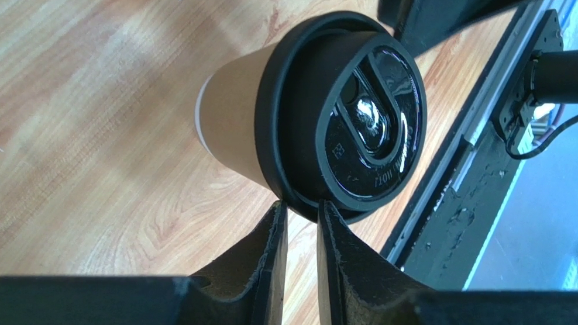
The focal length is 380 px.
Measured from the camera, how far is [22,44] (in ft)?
0.538

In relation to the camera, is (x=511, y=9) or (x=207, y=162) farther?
(x=207, y=162)

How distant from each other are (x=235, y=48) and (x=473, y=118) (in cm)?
29.9

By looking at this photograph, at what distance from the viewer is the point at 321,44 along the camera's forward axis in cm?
14.0

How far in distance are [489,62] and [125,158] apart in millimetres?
390

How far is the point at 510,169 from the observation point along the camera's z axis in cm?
46.2

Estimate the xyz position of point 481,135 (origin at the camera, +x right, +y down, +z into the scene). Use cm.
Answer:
(21.6, -3.0, 41.6)

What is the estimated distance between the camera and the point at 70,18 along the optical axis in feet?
0.567

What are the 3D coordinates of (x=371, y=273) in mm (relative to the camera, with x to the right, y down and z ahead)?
(17, 23, 79)

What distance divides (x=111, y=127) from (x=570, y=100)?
1.581 feet

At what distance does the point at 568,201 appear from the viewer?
628 mm

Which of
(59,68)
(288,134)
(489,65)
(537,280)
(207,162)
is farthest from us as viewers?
(537,280)

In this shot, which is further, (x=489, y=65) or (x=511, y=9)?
(x=489, y=65)

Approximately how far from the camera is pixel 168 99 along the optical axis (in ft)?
0.668

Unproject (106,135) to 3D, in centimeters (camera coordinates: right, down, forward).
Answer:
(-8.9, -1.3, 18.8)

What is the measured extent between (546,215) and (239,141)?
59.5 centimetres

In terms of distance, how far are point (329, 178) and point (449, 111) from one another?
28.4 cm

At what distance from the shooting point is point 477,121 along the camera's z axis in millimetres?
409

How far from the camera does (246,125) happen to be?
0.497ft

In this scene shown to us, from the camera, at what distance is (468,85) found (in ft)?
1.278

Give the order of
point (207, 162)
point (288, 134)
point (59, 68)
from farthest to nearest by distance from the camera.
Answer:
1. point (207, 162)
2. point (59, 68)
3. point (288, 134)

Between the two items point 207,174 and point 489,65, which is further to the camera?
point 489,65

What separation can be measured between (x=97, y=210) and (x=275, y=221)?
0.381 feet
